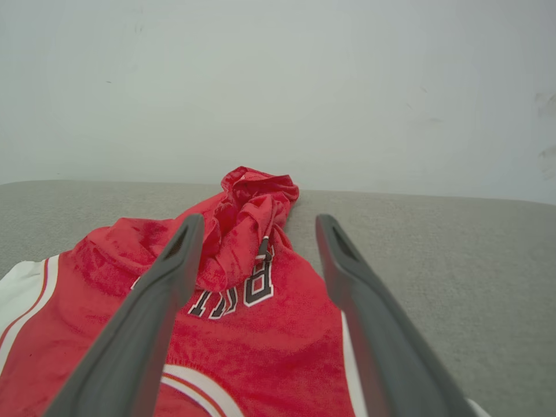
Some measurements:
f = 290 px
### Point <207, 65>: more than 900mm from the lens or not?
no

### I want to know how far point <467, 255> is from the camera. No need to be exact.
306mm

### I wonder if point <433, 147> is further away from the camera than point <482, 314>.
yes

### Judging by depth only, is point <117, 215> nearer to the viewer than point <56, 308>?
no

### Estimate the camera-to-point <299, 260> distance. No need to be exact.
261mm

